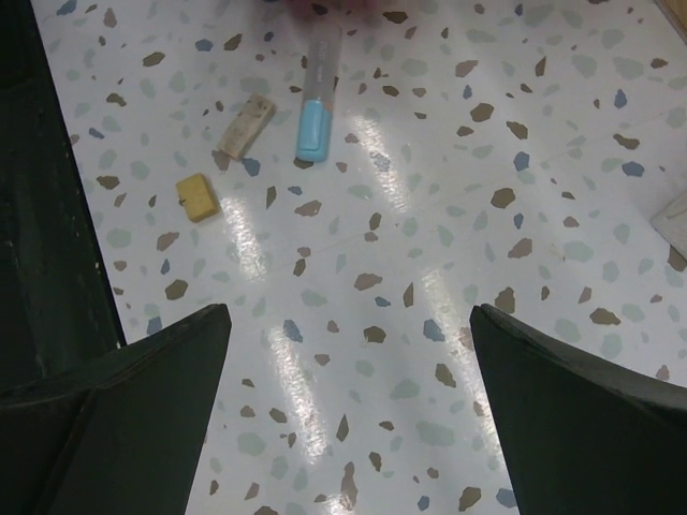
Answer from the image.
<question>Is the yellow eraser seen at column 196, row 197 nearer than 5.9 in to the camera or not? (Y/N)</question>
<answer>N</answer>
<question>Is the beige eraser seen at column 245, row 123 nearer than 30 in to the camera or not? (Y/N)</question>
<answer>Y</answer>
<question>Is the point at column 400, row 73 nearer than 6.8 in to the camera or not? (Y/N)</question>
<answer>N</answer>
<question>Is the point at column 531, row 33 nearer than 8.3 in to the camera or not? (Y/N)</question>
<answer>N</answer>
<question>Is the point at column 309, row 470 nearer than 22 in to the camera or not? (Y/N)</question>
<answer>Y</answer>
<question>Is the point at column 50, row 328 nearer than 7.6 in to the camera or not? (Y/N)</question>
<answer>N</answer>
